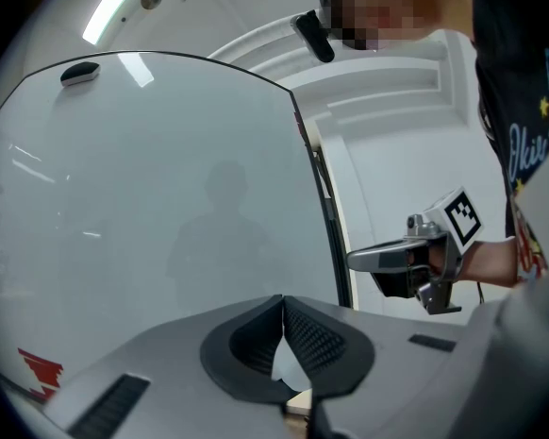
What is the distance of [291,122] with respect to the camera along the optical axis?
41.3 cm

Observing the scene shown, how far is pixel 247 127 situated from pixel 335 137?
583 mm

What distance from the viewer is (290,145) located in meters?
0.369

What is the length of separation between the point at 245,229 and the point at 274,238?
57 mm

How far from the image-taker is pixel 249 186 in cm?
27.1

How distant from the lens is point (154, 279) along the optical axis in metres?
0.154

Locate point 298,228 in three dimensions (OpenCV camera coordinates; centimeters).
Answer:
(5.2, 2.0, 30.2)

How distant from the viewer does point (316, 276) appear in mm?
292

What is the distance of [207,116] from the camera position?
0.866 feet

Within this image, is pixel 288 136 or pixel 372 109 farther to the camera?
pixel 372 109

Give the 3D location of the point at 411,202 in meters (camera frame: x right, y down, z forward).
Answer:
(0.640, -0.087, 0.504)

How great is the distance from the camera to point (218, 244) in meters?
0.214

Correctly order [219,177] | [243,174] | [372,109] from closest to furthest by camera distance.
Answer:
[219,177]
[243,174]
[372,109]

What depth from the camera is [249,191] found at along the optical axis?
26.7cm

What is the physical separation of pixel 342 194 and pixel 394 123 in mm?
567

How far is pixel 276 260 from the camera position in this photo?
256 mm

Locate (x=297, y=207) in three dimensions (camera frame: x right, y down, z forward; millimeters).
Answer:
(52, -28, 318)

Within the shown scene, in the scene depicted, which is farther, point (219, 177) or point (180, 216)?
point (219, 177)

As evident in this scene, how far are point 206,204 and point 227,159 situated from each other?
4.08 inches

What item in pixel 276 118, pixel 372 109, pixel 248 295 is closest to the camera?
pixel 248 295

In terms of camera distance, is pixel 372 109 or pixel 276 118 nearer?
pixel 276 118

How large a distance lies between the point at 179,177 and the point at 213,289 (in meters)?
0.185

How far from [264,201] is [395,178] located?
68.2 centimetres
